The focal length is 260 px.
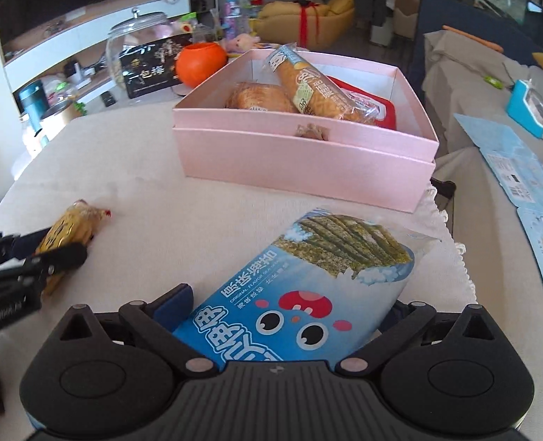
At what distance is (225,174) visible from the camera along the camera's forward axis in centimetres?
21.3

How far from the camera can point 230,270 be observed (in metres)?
0.164

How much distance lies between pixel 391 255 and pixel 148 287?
14.9 centimetres

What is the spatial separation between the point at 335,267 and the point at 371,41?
4.320m

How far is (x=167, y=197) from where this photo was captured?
210 millimetres

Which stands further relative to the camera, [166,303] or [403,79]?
[403,79]

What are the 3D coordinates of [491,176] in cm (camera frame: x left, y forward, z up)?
(-45.0, 39.2, 9.4)

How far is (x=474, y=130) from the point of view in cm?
51.5

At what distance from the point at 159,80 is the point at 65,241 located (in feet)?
2.413

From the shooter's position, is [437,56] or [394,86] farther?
[437,56]

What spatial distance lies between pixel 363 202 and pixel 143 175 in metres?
0.202

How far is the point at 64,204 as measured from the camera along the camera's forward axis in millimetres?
211

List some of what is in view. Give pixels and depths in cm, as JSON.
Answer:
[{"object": "long wrapped roll", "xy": [315, 88], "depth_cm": 19.8}, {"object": "blue seaweed-snack bag", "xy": [308, 288], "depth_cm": 12.2}, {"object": "bun", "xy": [259, 98], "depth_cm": 22.5}, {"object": "open pink box", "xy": [305, 158], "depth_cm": 18.2}, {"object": "red packet", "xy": [375, 102], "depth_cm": 26.8}]

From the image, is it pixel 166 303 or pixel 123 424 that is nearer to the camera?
pixel 123 424

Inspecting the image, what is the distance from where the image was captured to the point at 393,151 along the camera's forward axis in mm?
159

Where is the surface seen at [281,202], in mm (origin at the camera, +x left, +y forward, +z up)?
(-8, 202, 14)

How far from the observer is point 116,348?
5.4 centimetres

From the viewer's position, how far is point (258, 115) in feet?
0.551
